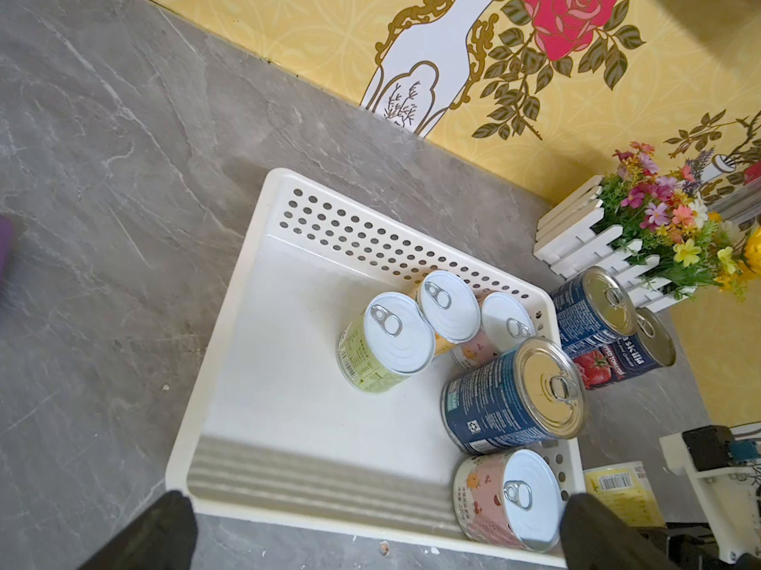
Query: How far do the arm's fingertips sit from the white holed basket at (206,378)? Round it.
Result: Measured from the fingertips, the white holed basket at (206,378) is 18cm away.
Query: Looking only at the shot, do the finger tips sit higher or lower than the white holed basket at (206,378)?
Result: The finger tips are lower in the shot.
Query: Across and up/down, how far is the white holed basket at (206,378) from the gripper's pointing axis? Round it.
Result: To center the white holed basket at (206,378) on the tool axis, the gripper moves 10cm to the left and 7cm down.
